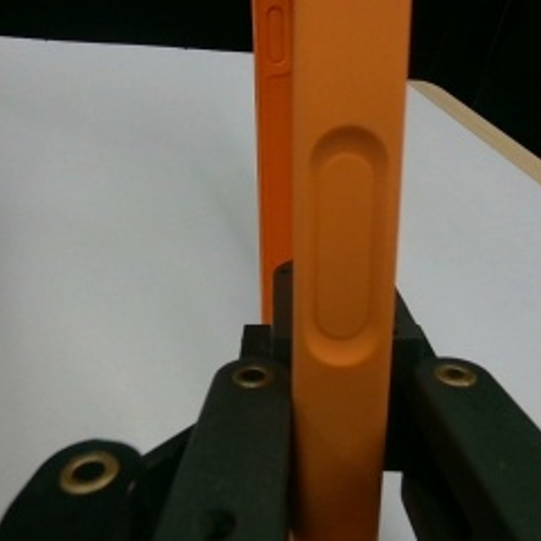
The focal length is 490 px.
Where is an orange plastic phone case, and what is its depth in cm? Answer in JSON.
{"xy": [350, 34], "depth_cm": 5.4}
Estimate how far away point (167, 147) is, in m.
0.342
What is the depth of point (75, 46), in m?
0.431
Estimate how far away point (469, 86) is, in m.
1.480
